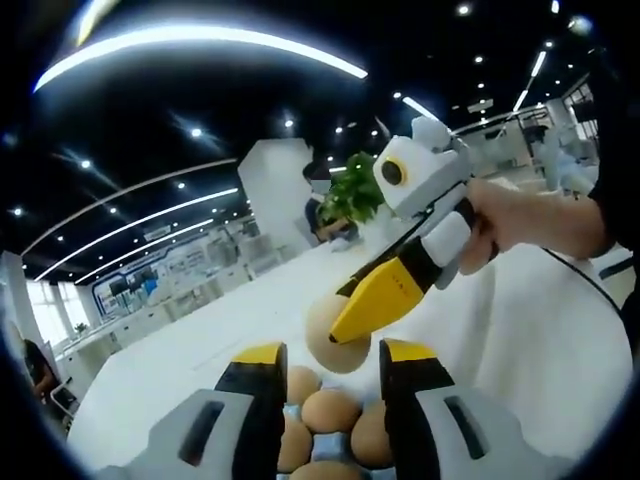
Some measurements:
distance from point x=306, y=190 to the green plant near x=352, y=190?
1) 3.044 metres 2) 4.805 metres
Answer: 1
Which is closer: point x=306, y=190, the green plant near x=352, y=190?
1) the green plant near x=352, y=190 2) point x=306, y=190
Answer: 1
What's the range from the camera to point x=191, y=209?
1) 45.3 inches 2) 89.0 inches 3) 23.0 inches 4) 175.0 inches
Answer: 4
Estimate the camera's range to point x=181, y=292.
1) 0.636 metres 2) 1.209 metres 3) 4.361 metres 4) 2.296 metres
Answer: 4
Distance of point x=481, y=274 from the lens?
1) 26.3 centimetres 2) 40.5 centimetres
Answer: 1
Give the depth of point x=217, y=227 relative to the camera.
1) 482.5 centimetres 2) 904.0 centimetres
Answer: 1
